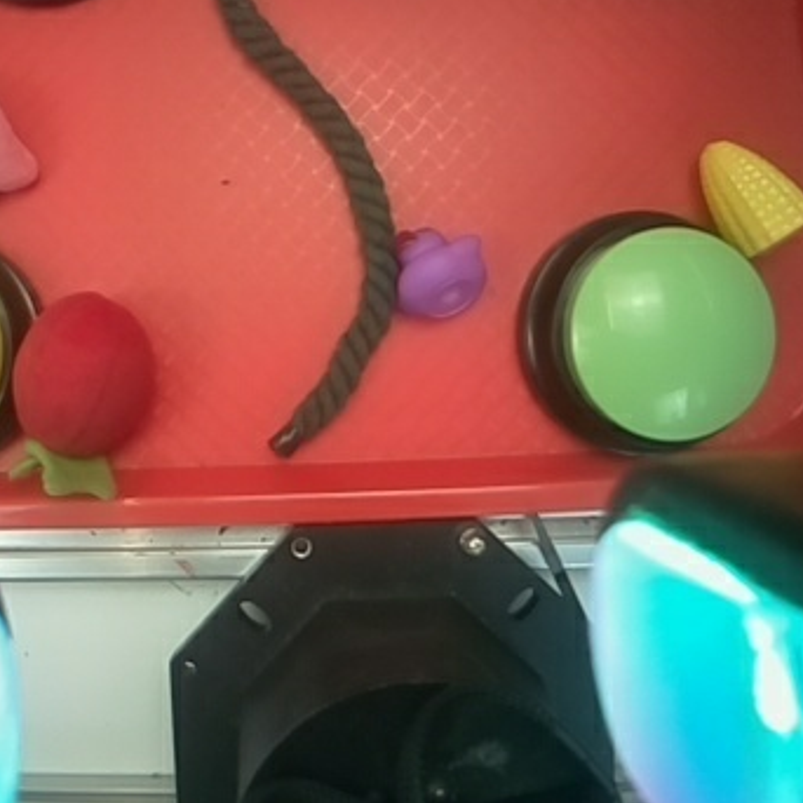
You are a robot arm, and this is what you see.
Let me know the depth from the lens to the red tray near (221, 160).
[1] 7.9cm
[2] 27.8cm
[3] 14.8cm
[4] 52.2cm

2

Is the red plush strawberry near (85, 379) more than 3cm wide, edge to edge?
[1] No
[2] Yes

2

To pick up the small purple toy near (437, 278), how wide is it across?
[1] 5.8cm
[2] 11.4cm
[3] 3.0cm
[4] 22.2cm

3

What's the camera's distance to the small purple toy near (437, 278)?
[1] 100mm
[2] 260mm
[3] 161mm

2

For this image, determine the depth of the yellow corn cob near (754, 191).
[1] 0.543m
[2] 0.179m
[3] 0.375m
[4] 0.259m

4

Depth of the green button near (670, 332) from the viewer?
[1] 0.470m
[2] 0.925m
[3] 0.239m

3

